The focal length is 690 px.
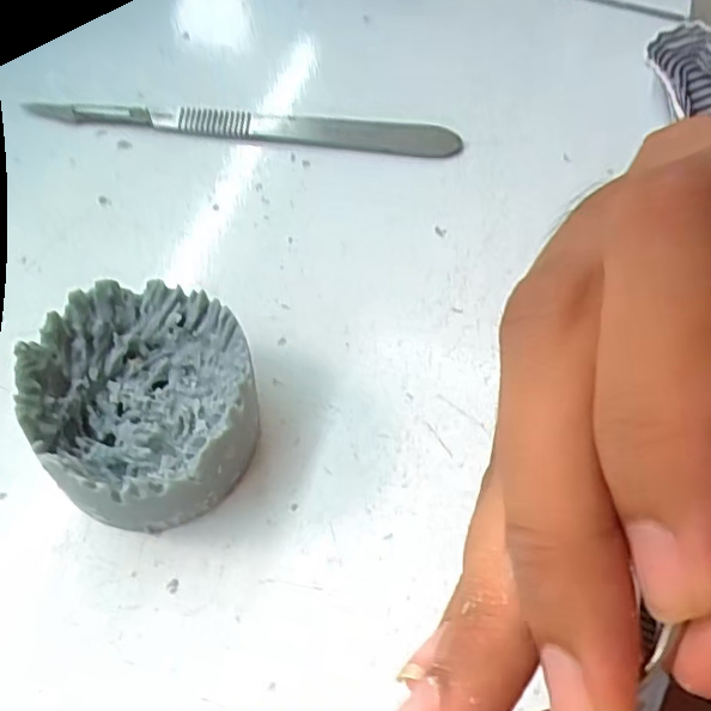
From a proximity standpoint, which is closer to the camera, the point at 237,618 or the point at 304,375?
the point at 237,618

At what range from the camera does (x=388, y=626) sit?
15.2 centimetres

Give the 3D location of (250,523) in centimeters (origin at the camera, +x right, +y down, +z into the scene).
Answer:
(-2.5, 3.9, 16.1)

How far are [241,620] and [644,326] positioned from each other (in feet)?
0.375

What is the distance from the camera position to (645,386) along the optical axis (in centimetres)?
7.0

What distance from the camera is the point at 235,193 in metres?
0.211

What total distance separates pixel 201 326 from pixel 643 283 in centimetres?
11.2

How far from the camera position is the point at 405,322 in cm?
19.5

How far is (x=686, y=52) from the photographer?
249mm

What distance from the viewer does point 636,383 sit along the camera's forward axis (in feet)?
0.231

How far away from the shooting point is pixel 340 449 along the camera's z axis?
6.79 inches

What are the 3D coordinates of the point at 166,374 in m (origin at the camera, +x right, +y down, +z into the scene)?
(-0.046, 0.005, 0.168)

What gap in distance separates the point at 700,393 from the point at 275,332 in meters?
0.134

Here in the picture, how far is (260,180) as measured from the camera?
21.5cm

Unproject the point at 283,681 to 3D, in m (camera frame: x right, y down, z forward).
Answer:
(-0.015, 0.069, 0.145)

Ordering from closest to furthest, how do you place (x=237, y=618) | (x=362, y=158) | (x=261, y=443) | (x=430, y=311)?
1. (x=237, y=618)
2. (x=261, y=443)
3. (x=430, y=311)
4. (x=362, y=158)

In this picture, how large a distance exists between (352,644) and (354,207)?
0.126 metres

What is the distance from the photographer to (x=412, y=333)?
193 mm

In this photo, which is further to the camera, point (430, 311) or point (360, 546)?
point (430, 311)

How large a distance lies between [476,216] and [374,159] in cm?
3.9

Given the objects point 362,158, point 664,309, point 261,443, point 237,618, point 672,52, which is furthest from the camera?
point 672,52

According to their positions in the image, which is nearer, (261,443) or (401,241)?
(261,443)
